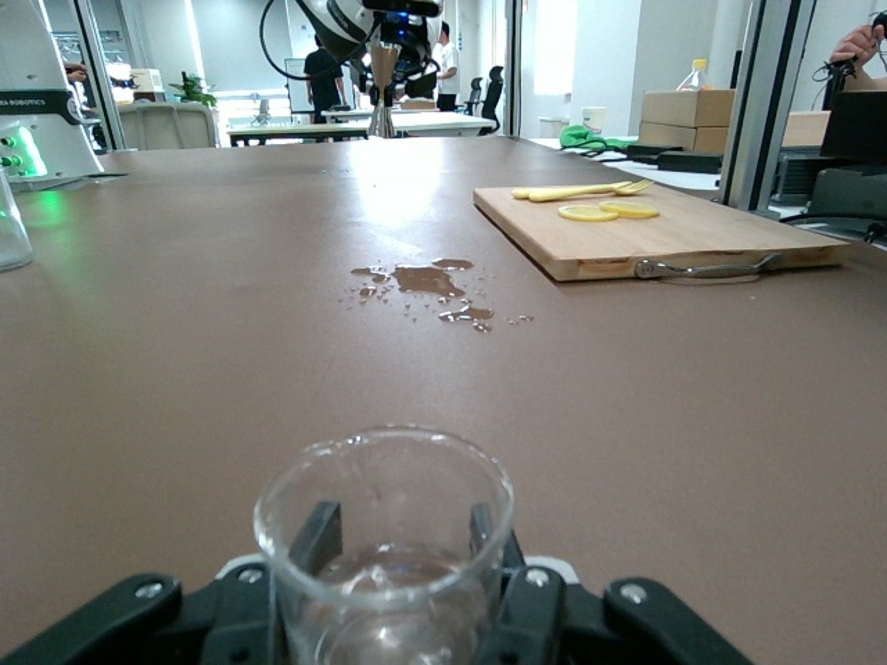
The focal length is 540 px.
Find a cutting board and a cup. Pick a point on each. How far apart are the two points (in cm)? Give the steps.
Cutting board: at (695, 232), depth ~ 45.8 cm
Cup: at (383, 527), depth ~ 14.6 cm
Difference in the image plane ~ 27.0 cm
Depth difference = 45.8 - 14.6 = 31.2 cm
Distance = sqrt(difference in the image plane**2 + depth difference**2) = sqrt(27.0**2 + 31.2**2) = 41.3 cm
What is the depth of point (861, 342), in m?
0.294
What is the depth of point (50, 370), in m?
0.284
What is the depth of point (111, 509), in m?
0.186
